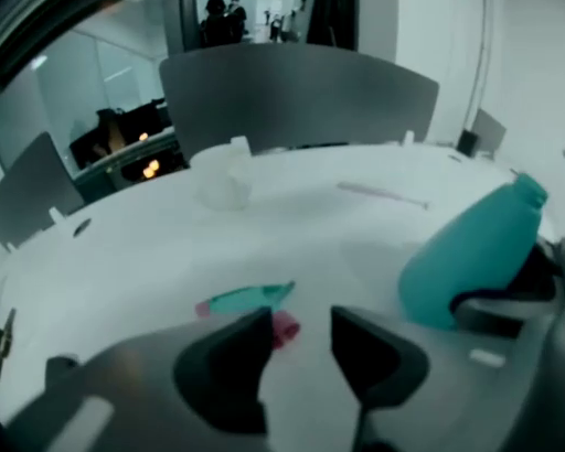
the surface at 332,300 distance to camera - 5 inches
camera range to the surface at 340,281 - 6 inches
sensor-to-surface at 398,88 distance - 13 inches
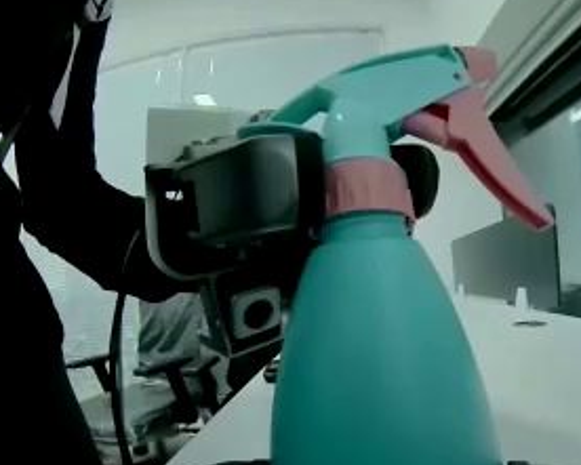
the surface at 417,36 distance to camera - 69 inches
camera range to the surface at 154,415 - 42 inches
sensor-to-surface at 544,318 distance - 19 inches
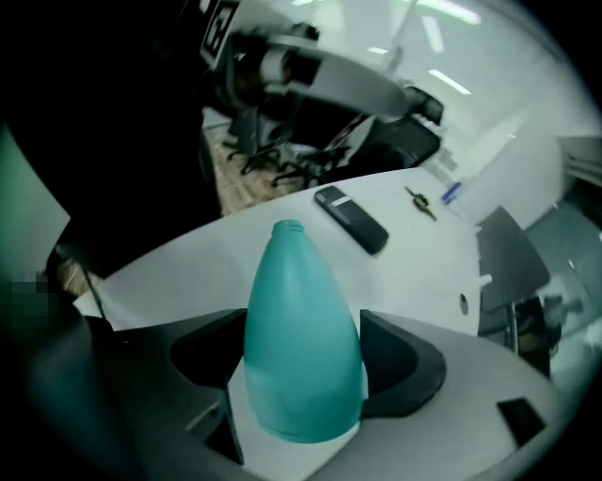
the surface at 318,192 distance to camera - 11 inches
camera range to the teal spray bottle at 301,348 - 2 inches
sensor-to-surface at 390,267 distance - 9 inches
